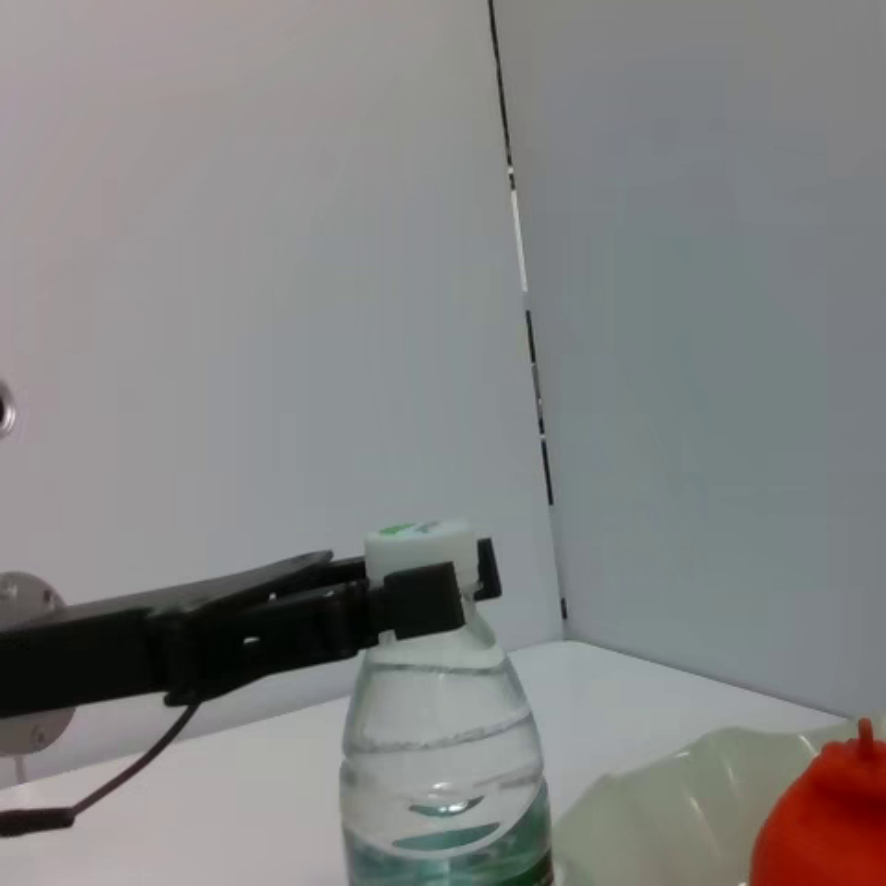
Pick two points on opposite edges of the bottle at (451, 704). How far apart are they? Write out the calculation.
True span ≈ 5.3 cm
Edge pixels: (349, 704), (528, 704)
Span in the image = 528 − 349 = 179 px
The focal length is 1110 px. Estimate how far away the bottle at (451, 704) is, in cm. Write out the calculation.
Depth = focal length × true span / span in the image = 1110 × 5.3 / 179 = 32.9 cm
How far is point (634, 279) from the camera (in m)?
0.781
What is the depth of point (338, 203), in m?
0.831
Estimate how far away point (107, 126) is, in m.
0.750
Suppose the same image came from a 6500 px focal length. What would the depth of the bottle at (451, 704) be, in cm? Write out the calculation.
Depth = focal length × true span / span in the image = 6500 × 5.3 / 179 = 192.5 cm
